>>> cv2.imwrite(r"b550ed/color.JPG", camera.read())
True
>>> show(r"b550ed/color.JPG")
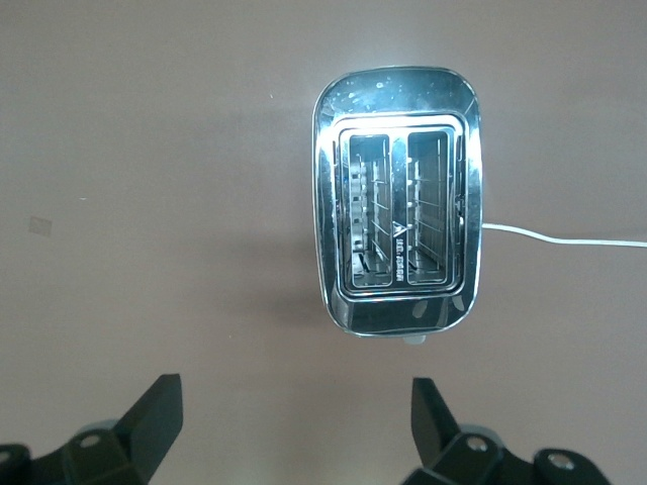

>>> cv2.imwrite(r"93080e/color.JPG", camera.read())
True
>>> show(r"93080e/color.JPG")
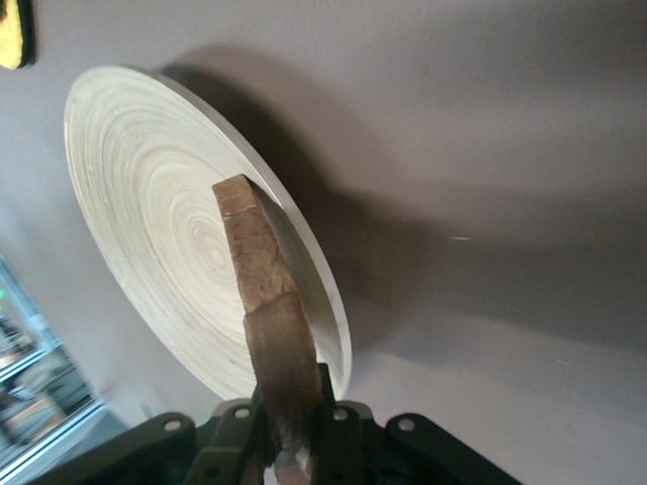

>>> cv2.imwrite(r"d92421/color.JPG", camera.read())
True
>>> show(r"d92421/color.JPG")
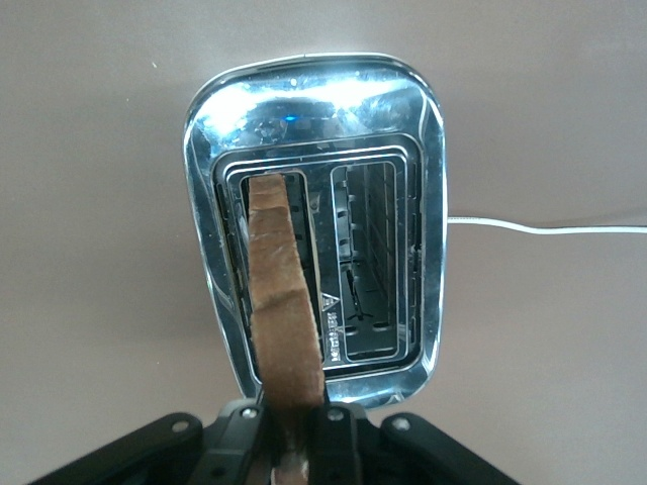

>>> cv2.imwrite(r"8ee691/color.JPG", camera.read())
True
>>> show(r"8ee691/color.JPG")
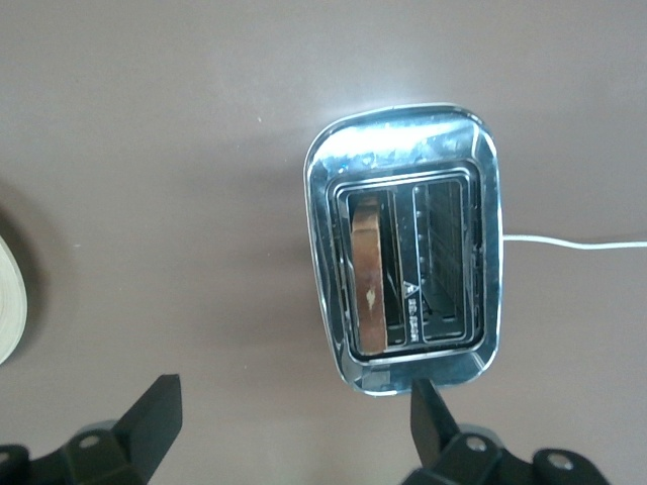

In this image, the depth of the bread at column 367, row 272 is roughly 27.5 cm.
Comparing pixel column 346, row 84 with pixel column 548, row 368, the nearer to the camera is pixel column 346, row 84.
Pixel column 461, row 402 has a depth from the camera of 57.1 cm.
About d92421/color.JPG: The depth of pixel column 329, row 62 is 20.3 cm.
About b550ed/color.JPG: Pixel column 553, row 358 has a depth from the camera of 57.8 cm.
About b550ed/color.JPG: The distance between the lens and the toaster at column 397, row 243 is 36.2 cm.
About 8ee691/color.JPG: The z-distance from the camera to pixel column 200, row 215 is 49.6 cm.
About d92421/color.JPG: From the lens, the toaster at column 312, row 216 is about 23.2 cm away.
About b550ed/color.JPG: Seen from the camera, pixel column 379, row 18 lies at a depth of 50.0 cm.
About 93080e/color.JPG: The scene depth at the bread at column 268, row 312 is 13.3 cm.
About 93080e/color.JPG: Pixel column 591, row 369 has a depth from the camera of 17.7 cm.
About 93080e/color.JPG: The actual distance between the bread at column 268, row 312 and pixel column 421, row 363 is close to 14.5 cm.
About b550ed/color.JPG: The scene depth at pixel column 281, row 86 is 51.2 cm.
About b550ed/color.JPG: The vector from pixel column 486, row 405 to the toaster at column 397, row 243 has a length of 37.8 cm.
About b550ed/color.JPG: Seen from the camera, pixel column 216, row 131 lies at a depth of 52.0 cm.
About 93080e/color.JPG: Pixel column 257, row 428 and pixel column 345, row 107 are 14.7 cm apart.
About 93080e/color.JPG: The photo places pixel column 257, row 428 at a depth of 11.4 cm.
